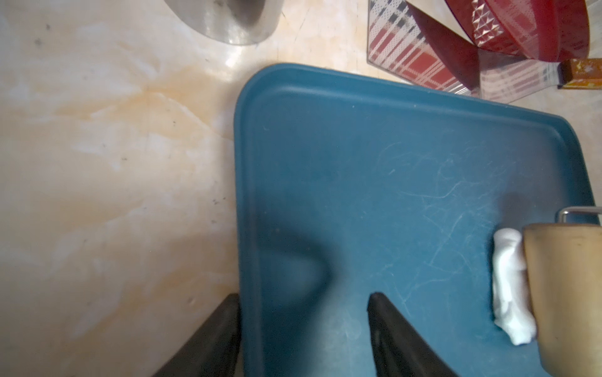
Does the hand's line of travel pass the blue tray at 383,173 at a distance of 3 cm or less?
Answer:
No
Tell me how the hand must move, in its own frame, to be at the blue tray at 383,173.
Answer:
Right by 5.2 cm, then up by 3.2 cm, then forward by 6.5 cm
